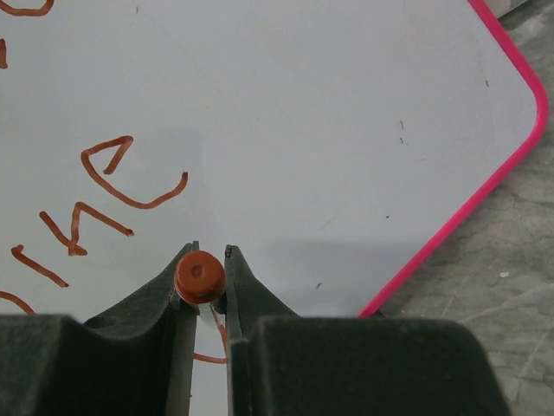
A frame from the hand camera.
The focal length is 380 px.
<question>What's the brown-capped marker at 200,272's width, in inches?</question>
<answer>0.5 inches</answer>
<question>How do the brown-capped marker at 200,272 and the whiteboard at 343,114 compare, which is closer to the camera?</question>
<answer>The brown-capped marker</answer>
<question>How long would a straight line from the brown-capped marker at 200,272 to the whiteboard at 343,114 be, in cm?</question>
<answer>12.9 centimetres</answer>
